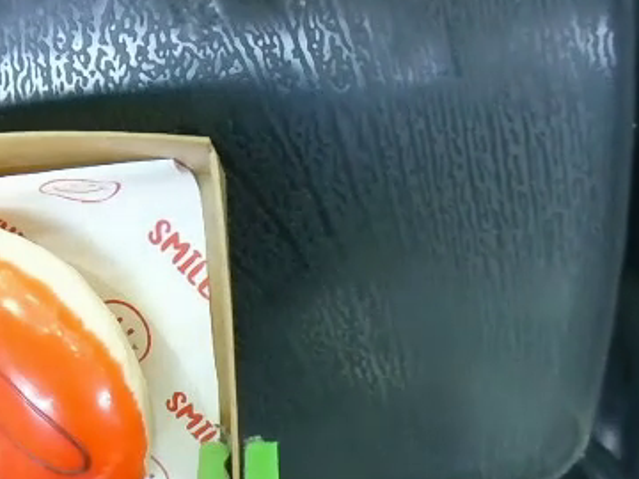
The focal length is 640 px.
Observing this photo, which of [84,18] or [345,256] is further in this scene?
[345,256]

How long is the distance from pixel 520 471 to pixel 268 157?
0.488 ft

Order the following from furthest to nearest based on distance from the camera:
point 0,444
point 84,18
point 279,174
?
1. point 279,174
2. point 84,18
3. point 0,444

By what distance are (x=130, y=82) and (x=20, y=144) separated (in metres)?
0.034

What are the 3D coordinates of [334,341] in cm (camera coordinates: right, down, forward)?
(0.5, 3.0, 19.1)

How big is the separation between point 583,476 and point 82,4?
0.232 meters

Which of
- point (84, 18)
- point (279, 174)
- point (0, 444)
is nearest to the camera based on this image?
point (0, 444)

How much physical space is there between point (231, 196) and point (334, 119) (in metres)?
0.034

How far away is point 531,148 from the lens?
0.181 m

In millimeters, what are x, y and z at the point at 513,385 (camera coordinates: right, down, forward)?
(67, 48, 208)

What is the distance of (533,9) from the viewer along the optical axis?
0.550 ft

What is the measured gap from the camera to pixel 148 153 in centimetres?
13.5

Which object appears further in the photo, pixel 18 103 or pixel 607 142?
pixel 607 142

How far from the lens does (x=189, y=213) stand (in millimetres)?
137

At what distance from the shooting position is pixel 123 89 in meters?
0.158

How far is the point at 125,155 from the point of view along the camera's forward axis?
0.136 metres

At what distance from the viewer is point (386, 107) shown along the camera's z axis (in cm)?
17.0

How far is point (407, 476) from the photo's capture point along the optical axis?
0.701 feet

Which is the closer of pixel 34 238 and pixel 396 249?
pixel 34 238

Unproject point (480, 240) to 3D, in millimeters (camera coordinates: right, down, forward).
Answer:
(48, 0, 188)

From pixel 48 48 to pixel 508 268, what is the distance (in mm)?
145

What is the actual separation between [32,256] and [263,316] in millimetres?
75

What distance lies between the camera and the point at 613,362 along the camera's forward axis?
210 millimetres
